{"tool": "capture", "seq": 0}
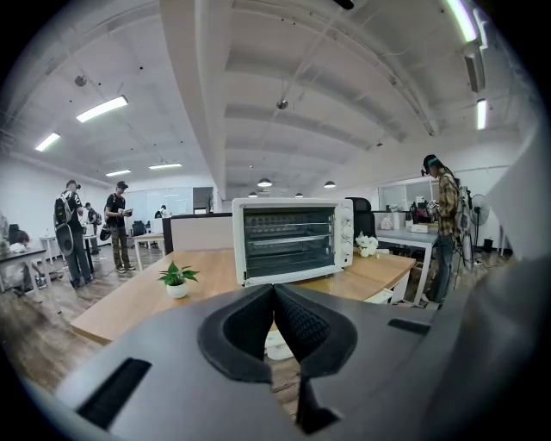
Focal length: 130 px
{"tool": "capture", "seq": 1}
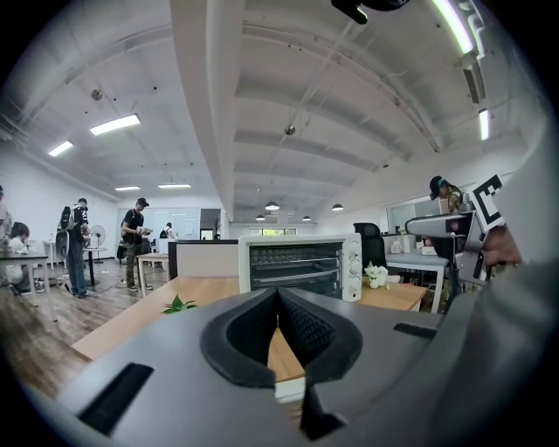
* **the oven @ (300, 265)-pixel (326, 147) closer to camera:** The oven @ (300, 265)
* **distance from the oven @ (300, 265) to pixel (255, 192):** 17.8 feet
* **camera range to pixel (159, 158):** 9.8 feet
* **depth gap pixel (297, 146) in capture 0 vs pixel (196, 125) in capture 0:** 9.4 feet
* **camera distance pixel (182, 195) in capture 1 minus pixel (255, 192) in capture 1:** -3.8 feet
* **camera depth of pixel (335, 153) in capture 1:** 11.6 feet
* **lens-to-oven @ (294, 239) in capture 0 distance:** 1.3 feet
